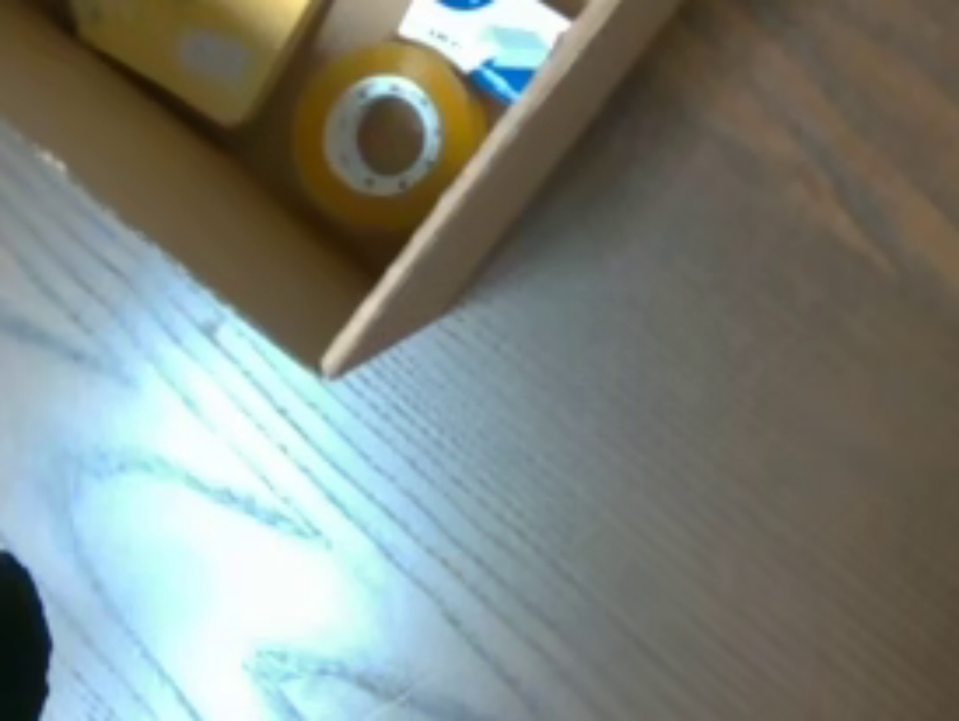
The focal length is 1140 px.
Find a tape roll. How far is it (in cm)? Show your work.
Pixel: (404, 78)
Edges: (321, 209), (439, 57)
Apparent size = √((439 - 321)² + (209 - 57)²) = 192 px
Physical size ≈ 5.8 cm
Depth = focal length · physical size / apparent size = 1140 · 5.8 / 192 = 34.4 cm
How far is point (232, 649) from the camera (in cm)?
37.3
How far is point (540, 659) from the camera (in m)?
0.358
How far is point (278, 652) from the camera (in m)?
0.371
